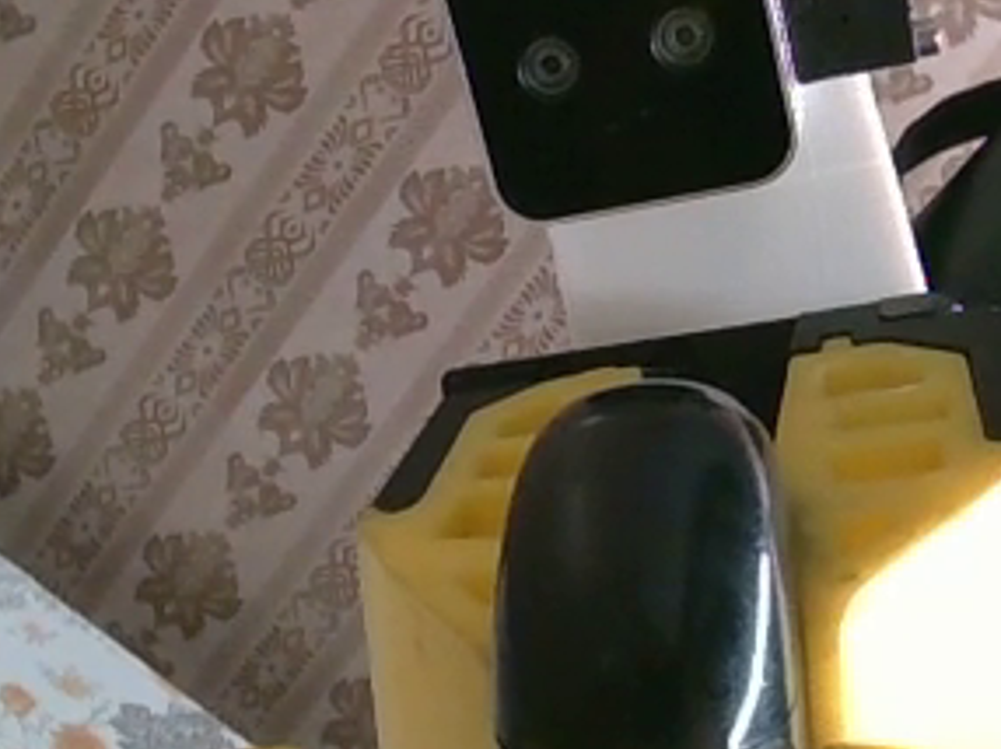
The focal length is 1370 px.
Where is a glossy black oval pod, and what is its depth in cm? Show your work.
Position in the image: (645, 652)
Edge pixels: (498, 736), (795, 716)
Span in the image = √((795 − 498)² + (736 − 716)²) = 298 px
Real span ≈ 2.0 cm
Depth = focal length × real span / span in the image = 1370 × 2.0 / 298 = 9.2 cm
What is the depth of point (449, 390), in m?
0.180
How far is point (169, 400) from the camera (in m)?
0.802
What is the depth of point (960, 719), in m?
0.106
